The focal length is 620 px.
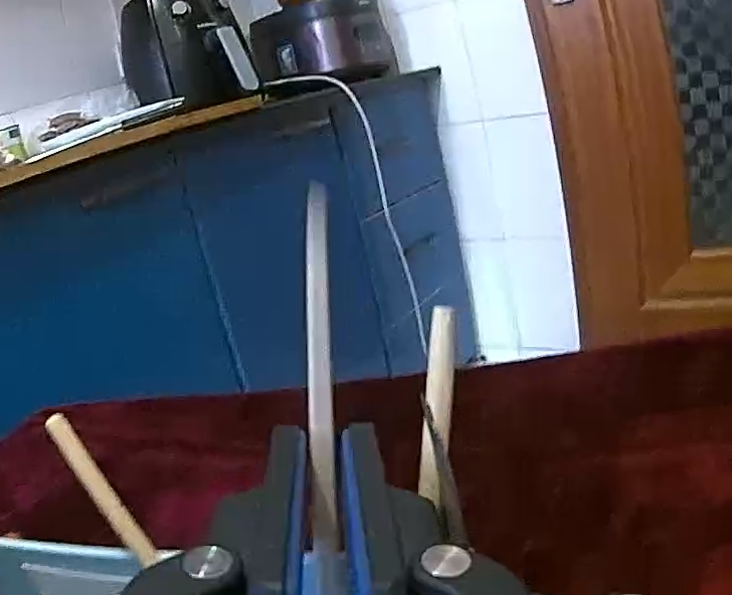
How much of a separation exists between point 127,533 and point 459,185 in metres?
1.449

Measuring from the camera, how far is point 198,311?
90.9 centimetres

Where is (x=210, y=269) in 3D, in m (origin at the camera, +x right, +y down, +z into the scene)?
(-0.237, -0.042, 0.924)

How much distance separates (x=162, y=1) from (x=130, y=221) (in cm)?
52.9

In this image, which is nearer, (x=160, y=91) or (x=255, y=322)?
(x=255, y=322)

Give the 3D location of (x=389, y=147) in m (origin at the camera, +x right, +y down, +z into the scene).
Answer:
(0.053, -0.321, 1.298)

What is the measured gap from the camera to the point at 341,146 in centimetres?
116.8

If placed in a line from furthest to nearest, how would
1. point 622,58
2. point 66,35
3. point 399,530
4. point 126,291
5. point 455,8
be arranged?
1. point 455,8
2. point 66,35
3. point 622,58
4. point 126,291
5. point 399,530

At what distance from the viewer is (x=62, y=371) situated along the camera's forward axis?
725 mm

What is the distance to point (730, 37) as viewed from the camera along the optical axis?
3.192 feet

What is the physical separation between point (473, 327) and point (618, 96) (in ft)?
2.411

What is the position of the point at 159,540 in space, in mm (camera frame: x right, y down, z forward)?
(-106, 128, 292)

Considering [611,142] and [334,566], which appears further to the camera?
[611,142]

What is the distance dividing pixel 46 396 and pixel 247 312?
1.220 ft

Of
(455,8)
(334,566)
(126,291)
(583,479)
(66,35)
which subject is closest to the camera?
(334,566)

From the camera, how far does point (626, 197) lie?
47.27 inches

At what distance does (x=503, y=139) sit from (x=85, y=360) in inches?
41.28

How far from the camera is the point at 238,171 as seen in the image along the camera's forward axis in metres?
0.964

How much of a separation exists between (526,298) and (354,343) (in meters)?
0.540

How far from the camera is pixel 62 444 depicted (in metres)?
0.128

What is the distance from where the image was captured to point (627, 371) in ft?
1.156

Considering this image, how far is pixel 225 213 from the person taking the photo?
946 mm

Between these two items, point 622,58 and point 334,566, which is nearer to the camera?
point 334,566
